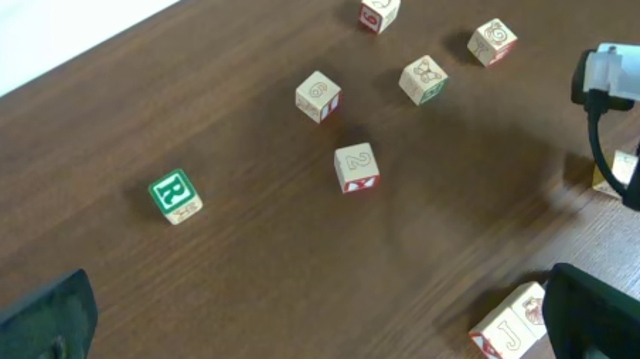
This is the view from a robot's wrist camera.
Is the green-printed block at <177, 199> left or right of the robot hand?

Left.

Teleop check — nudging the hand 7 inches forward, would it still be short of the green-printed block at <177, 199>? (Y/N)

Y.

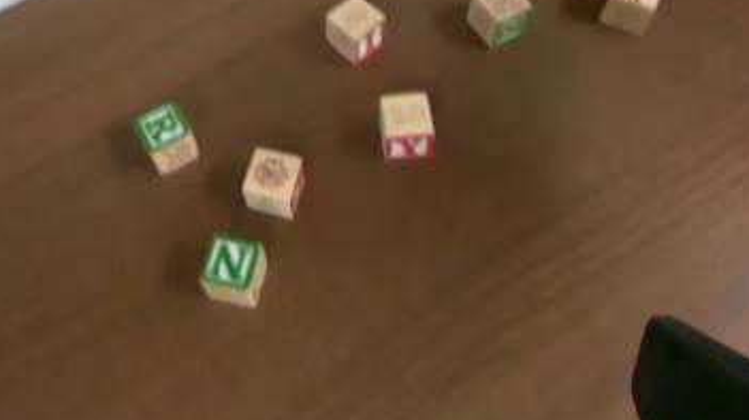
Is the green-printed block at <235, 254> left or right of the robot hand?

Left.

Teleop check — nudging the hand 7 inches forward, would it still be short of the green-printed block at <235, 254>? (Y/N)

Y.

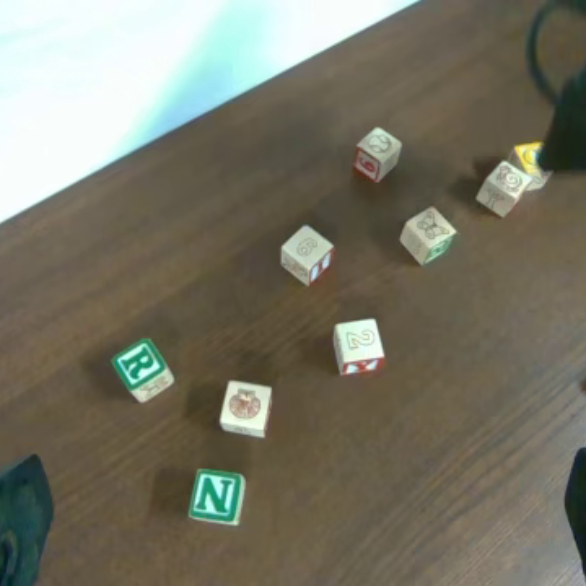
Is the green-faced block at <218, 490> left or right of the robot hand?

Left.

Teleop check — nudging the hand 4 inches forward, would it still be short of the green-faced block at <218, 490>? (Y/N)

Y.

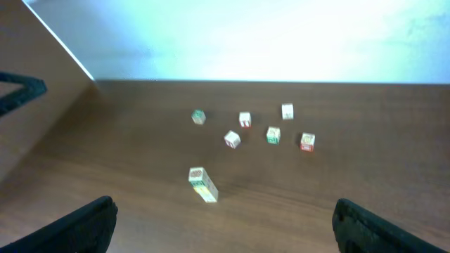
Is the plain-looking pale block at <202, 183> left or right of the robot hand?

Left.

Teleop check — nudging the hand 30 inches forward, would it still be short of the plain-looking pale block at <202, 183>? (Y/N)

N.

